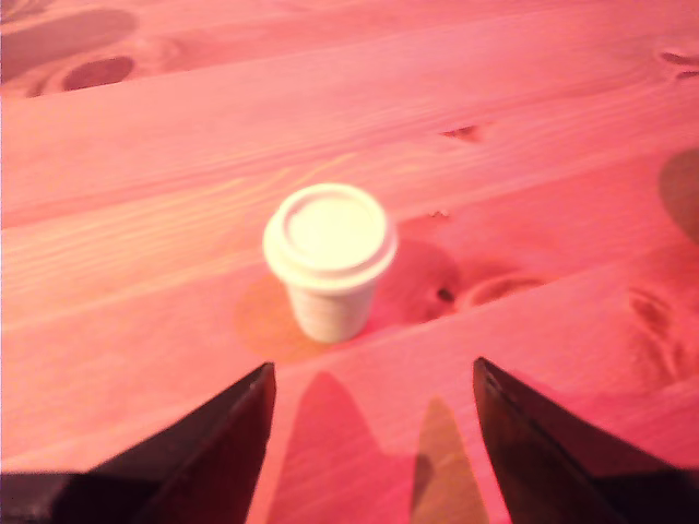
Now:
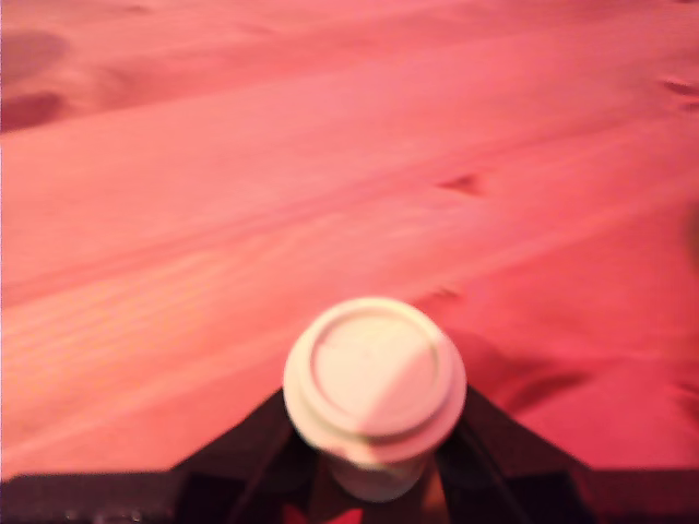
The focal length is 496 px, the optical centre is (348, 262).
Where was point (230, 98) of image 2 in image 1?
[270, 63]
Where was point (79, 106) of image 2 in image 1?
[147, 68]
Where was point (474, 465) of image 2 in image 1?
on the gripper
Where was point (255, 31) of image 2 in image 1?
[294, 9]
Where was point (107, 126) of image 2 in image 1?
[169, 83]
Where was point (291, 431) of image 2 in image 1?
on the gripper
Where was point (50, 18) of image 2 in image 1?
out of view
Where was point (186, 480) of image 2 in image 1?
on the gripper
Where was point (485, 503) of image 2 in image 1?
on the gripper
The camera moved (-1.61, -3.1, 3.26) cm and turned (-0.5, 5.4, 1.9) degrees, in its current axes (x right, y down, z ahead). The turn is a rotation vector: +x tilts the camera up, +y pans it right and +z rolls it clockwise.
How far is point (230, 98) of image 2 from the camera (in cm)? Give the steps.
In image 1: (270, 63)
Lens distortion: small
With the camera's turn undone = (270, 63) rotated by (0.5, -5.4, -1.9) degrees = (214, 57)
Disparity in y = 57 - 98 = -41 px
Pixels from centre = 57 - 262 = -205 px
Depth = (focal length * move down - pixels from centre * move ahead) / disparity = (496 * (-3.1) - (-205) * 3.26) / (-41) = (-1537.6 - (-668.3)) / (-41) = -869.3 / (-41) = 21.2 cm
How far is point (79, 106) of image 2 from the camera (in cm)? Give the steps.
In image 1: (147, 68)
Lens distortion: small
With the camera's turn undone = (147, 68) rotated by (0.5, -5.4, -1.9) degrees = (83, 62)
Disparity in y = 62 - 106 = -44 px
Pixels from centre = 62 - 262 = -200 px
Depth = (focal length * move down - pixels from centre * move ahead) / disparity = (496 * (-3.1) - (-200) * 3.26) / (-44) = (-1537.6 - (-652)) / (-44) = -885.6 / (-44) = 20.1 cm
